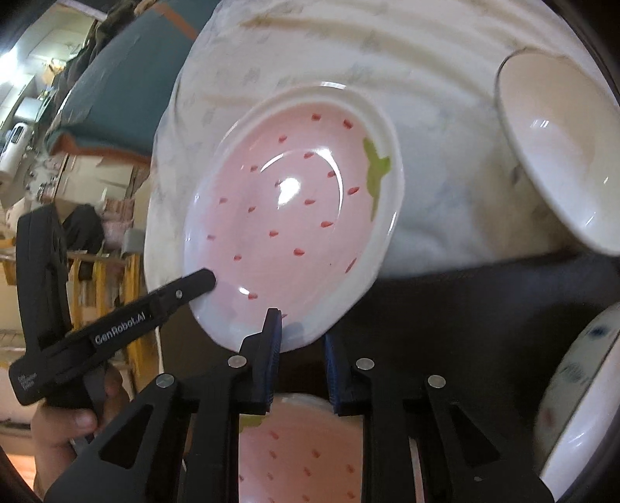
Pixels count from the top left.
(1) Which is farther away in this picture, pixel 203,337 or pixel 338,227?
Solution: Pixel 203,337
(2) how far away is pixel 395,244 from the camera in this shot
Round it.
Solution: 13 cm
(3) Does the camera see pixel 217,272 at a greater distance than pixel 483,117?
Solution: Yes
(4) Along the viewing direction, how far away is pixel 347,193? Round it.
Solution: 13 cm
